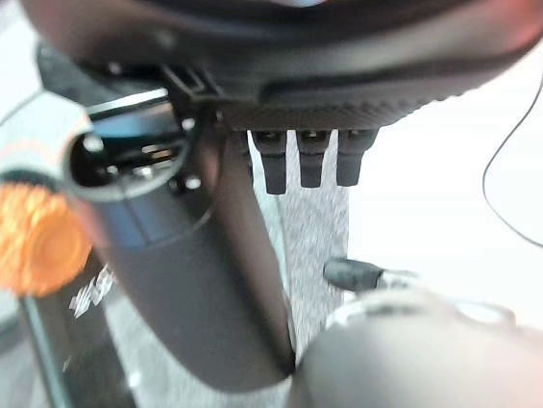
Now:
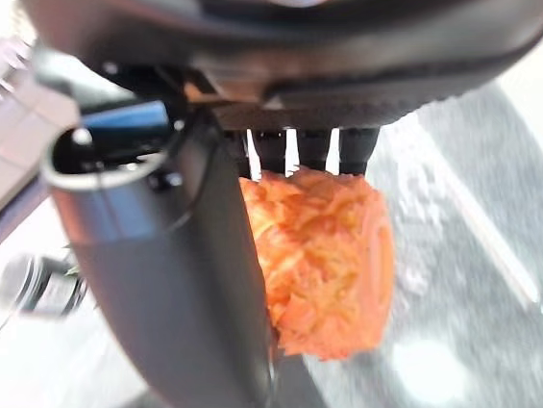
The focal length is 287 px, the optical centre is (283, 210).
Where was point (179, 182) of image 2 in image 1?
moved
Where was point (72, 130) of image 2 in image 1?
on the gripper
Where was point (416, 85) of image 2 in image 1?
on the gripper
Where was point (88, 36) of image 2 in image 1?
on the gripper
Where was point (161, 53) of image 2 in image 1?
on the gripper
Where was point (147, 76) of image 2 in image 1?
on the gripper
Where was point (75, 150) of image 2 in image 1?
on the gripper
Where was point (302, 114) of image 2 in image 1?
on the gripper
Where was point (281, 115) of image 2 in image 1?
on the gripper
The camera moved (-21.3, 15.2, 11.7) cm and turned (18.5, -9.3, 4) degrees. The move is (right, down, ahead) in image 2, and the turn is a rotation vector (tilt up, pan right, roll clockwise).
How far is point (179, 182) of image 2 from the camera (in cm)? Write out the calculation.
Same point in image 1: it moved, so can't triangulate
Estimated depth ≈ 4.5 cm
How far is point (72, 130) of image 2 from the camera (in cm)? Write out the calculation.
Same point in image 1: it moves with the camera, so can't triangulate
Estimated depth ≈ 4.8 cm
